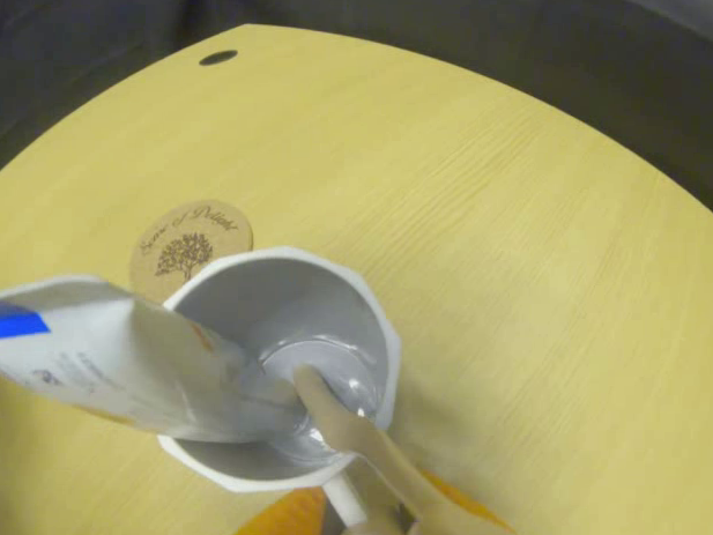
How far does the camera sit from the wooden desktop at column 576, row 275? 21.1 cm
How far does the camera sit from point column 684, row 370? 17.0 cm
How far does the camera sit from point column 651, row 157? 32.6 cm
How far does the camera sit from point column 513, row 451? 15.9 cm
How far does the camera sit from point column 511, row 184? 25.4 cm
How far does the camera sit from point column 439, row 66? 35.3 cm
